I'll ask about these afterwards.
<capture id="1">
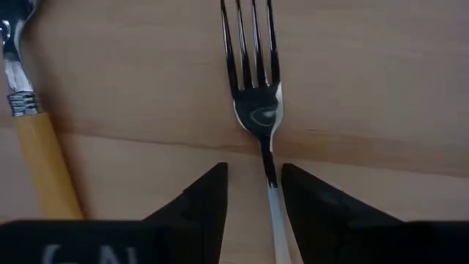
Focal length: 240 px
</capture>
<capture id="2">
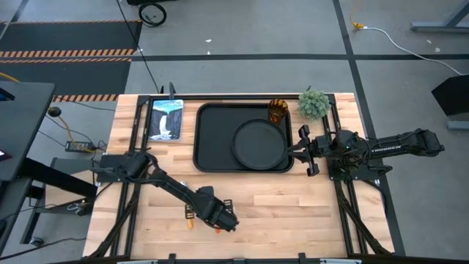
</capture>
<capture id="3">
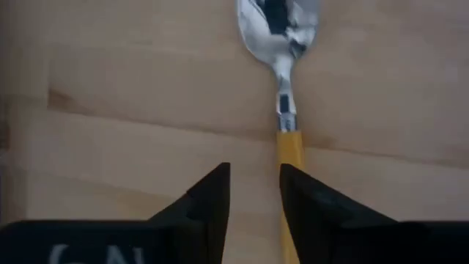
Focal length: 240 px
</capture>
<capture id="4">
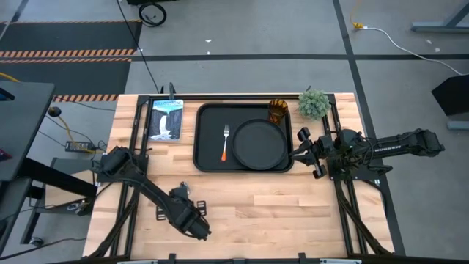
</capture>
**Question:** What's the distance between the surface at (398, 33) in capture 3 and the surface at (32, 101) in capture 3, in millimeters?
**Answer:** 230 millimetres

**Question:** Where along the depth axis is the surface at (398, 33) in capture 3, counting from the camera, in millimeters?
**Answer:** Approximately 126 millimetres.

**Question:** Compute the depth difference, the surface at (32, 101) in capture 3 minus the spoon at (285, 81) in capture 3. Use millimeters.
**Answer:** 26 millimetres.

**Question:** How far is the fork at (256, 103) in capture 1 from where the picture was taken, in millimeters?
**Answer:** Approximately 99 millimetres.

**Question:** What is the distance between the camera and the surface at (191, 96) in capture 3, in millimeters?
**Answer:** Close to 144 millimetres.

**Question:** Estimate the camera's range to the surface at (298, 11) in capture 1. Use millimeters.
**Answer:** About 94 millimetres from the camera.

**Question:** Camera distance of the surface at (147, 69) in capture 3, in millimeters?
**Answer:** Its depth is about 143 millimetres.

